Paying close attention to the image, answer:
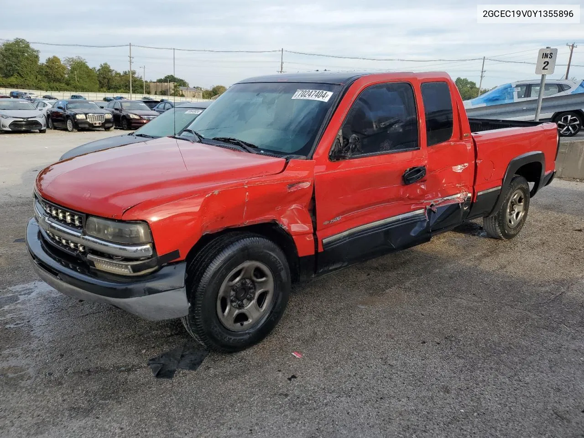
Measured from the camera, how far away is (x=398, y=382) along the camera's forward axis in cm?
290

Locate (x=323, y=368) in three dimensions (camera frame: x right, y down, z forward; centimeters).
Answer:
(20, 97, 304)

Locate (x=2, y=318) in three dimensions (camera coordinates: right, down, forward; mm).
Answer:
(-2217, 763, 3598)

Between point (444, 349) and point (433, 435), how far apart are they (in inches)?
37.1

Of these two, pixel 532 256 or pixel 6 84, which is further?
pixel 6 84

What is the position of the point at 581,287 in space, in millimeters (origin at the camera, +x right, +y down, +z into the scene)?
(2749, 649, 4469)

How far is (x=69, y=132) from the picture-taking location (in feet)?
67.1

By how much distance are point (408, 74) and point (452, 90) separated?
26.7 inches

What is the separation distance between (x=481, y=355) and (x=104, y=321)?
277 cm

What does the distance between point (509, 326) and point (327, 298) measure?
1.46 meters

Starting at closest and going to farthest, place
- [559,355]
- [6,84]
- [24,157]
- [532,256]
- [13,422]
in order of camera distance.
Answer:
[13,422] < [559,355] < [532,256] < [24,157] < [6,84]

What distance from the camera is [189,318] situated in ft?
9.50

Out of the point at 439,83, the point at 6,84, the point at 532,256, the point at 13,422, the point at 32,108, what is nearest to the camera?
the point at 13,422

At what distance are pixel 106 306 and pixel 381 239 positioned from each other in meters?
2.32

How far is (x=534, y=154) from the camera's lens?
5.54 metres

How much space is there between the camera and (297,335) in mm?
3459

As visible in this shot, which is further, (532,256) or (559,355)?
(532,256)

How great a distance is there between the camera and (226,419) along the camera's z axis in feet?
8.36

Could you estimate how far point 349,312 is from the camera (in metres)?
3.84

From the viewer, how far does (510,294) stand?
168 inches

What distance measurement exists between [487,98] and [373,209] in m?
14.3

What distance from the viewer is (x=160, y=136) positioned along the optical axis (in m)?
7.27

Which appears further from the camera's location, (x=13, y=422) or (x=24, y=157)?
(x=24, y=157)
